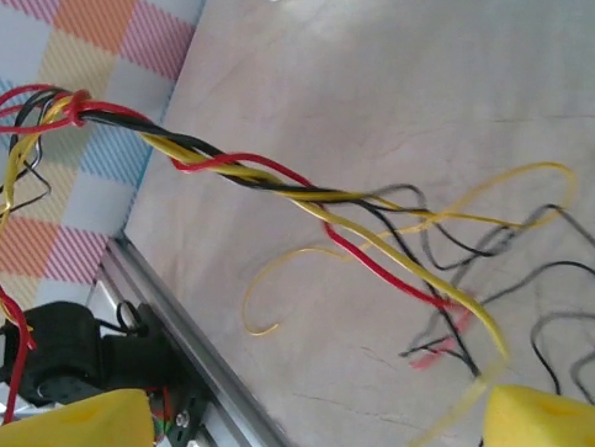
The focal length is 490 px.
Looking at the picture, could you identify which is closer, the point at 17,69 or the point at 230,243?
the point at 230,243

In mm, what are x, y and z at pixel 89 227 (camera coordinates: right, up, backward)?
(-318, -6, -745)

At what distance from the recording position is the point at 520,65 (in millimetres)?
273

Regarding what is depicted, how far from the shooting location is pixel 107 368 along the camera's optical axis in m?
0.449

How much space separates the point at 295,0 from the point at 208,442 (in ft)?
1.413

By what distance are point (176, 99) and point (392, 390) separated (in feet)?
1.733

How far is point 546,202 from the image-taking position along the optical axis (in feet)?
0.800

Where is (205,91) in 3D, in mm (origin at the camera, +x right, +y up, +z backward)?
(-115, 164, -609)

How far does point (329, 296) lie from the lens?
13.80 inches

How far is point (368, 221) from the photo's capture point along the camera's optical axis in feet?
1.107

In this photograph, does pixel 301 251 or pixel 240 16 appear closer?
pixel 301 251

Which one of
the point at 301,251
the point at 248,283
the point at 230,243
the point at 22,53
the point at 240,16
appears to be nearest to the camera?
the point at 301,251

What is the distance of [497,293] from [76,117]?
0.214 meters

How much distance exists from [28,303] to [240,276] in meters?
0.456

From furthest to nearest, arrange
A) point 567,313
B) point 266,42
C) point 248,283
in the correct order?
point 266,42 > point 248,283 > point 567,313

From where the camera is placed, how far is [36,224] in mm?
701

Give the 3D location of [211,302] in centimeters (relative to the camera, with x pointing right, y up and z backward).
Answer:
(-8.5, -7.8, -47.8)

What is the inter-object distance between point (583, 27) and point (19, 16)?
644 millimetres

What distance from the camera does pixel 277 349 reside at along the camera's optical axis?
38.2 centimetres

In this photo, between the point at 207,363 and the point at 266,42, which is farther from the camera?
the point at 266,42

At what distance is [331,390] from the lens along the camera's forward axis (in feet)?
1.070

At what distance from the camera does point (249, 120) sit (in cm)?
50.3

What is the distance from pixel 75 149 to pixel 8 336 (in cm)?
35.1
